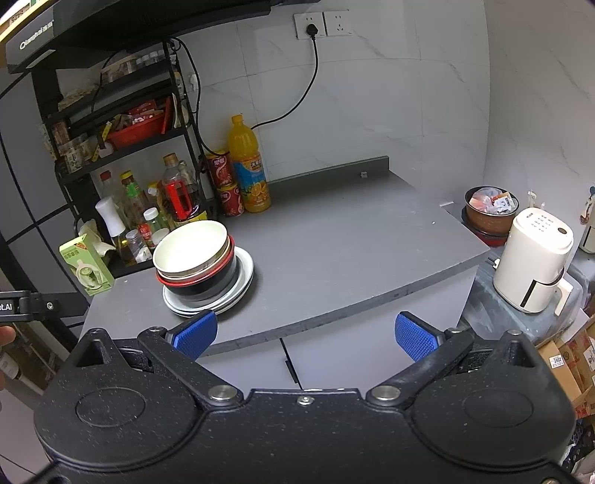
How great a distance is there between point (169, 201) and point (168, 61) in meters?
0.354

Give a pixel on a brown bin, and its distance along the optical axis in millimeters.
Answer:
(491, 208), 836 millimeters

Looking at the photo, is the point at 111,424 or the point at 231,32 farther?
the point at 231,32

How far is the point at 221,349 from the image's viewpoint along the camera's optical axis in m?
0.480

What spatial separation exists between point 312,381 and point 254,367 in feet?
0.549

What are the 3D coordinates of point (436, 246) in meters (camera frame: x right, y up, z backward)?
(0.292, 0.000, -0.571)

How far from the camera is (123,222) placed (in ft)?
2.194

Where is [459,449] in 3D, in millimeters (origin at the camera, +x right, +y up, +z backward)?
(28, -37, -34)

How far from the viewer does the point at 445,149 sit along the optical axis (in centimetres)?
86.8

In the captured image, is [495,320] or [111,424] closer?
[111,424]

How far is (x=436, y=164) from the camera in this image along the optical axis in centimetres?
90.1

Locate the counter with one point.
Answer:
(354, 241)

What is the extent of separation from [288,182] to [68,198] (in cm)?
69.3

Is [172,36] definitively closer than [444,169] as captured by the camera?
Yes

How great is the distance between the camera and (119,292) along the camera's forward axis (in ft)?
2.070

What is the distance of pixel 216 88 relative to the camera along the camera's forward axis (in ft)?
2.108

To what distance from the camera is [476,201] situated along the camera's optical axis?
0.890 m

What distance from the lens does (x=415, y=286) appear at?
512 mm

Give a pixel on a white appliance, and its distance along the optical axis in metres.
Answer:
(535, 261), 0.504 metres

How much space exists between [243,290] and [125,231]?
421mm
